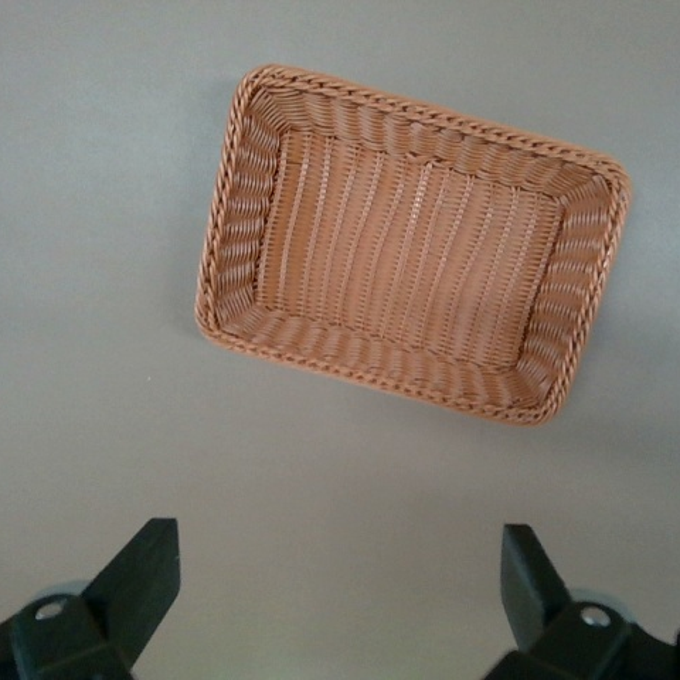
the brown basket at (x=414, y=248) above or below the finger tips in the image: above
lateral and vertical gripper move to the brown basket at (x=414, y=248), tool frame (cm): 4.7 to the right; 12.4 up
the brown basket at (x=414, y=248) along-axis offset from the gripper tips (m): 0.379
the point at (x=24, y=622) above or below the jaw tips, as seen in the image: below
